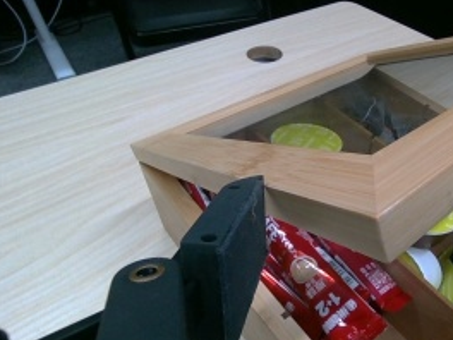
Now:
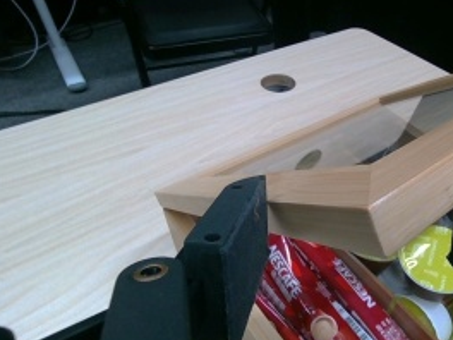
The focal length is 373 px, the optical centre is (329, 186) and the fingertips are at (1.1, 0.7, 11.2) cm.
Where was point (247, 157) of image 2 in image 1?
[231, 112]
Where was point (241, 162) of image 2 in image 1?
[224, 117]
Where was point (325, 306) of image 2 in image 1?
[306, 248]
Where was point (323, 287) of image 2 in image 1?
[305, 232]
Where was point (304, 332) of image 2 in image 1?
[285, 275]
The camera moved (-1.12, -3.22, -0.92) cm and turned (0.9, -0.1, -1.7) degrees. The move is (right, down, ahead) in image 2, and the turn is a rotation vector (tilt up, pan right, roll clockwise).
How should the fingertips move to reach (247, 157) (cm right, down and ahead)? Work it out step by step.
Match in image 1: (231, 112)
Lens distortion: small
Corrected for the turn = (231, 112) rotated by (-0.9, 0.1, 1.7) degrees = (234, 115)
Parallax in y = 115 − 157 = -42 px
Pixels from centre = 115 − 186 = -71 px
Depth = (focal length × move down − pixels from centre × move ahead) / parallax = (373 × (-3.22) − (-71) × (-0.92)) / (-42) = (-1201.06 − 65.32) / (-42) = -1266.38 / (-42) = 30.2 cm
Right of the camera = (x − centre x) × depth / focal length = (247 − 329) × 30.2 / 373 = -6.6 cm
Down from the camera = (y − centre y) × depth / focal length = (157 − 186) × 30.2 / 373 = -2.3 cm
From the fingertips = (right, down, depth) − fingertips = (-6.6, -2.3, 30.2) − (1.1, 0.7, 11.2) = (-7.7, -3.0, 19.0) cm
Would the fingertips close on that exact spot? no
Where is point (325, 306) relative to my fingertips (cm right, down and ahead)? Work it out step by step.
Match in image 1: (306, 248)
Lens distortion: small
Corrected for the turn = (306, 248) rotated by (-0.9, 0.1, 1.7) degrees = (305, 253)
Parallax in y = 253 − 306 = -53 px
Pixels from centre = 253 − 186 = 67 px
Depth = (focal length × move down − pixels from centre × move ahead) / parallax = (373 × (-3.22) − 67 × (-0.92)) / (-53) = (-1201.06 − (-61.64)) / (-53) = -1139.42 / (-53) = 21.5 cm
Right of the camera = (x − centre x) × depth / focal length = (325 − 329) × 21.5 / 373 = -0.2 cm
Down from the camera = (y − centre y) × depth / focal length = (306 − 186) × 21.5 / 373 = 6.9 cm
From the fingertips = (right, down, depth) − fingertips = (-0.2, 6.9, 21.5) − (1.1, 0.7, 11.2) = (-1.3, 6.2, 10.3) cm
Would the fingertips close on that exact spot? no
